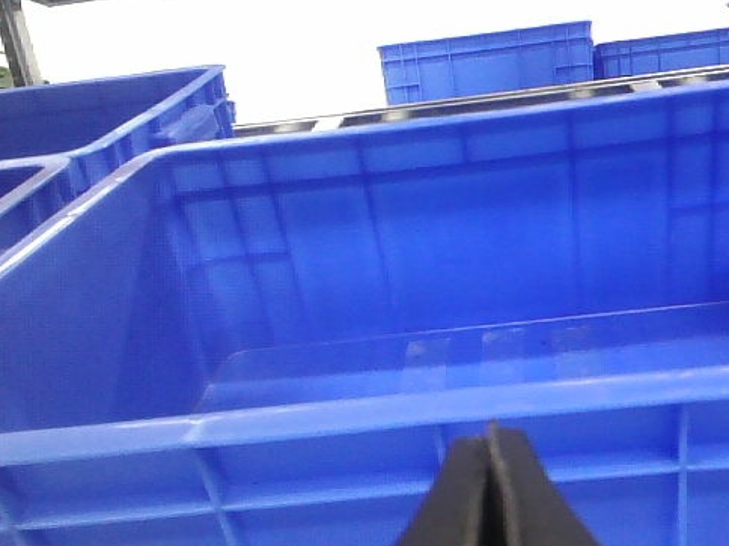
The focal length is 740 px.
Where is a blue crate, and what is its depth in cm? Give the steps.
Pixel: (547, 54)
Endpoints: (385, 75), (592, 50)
Size in the image = √((592 - 385)² + (75 - 50)²) = 209 px
Actual size ≈ 42.7 cm
Distance = focal length · actual size / size in the image = 740 · 42.7 / 209 = 151.2 cm
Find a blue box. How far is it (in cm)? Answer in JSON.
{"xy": [698, 48], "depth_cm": 185.7}
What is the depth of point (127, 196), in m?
0.454
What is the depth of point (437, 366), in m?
0.518
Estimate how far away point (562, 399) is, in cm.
20.7
